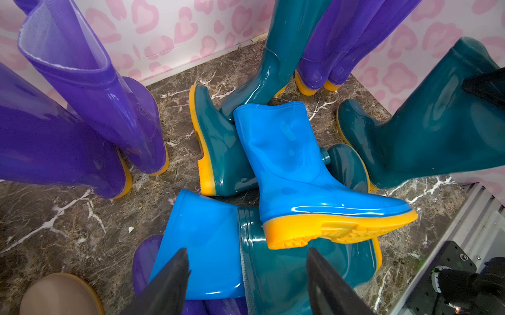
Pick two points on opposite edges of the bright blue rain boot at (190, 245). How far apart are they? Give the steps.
Actual span ≈ 12.7 cm
Opposite edges: (163, 237), (240, 261)
Span in pixels = √((240 − 163)² + (261 − 237)²) = 81 px
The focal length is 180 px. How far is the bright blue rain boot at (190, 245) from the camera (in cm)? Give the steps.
Depth = focal length × actual span ÷ span in pixels = 180 × 12.7 ÷ 81 = 28.2 cm
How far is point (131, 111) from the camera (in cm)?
20.5
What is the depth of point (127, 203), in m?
0.357
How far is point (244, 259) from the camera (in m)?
0.281
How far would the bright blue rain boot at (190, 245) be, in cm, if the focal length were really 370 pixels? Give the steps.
Depth = focal length × actual span ÷ span in pixels = 370 × 12.7 ÷ 81 = 58.0 cm
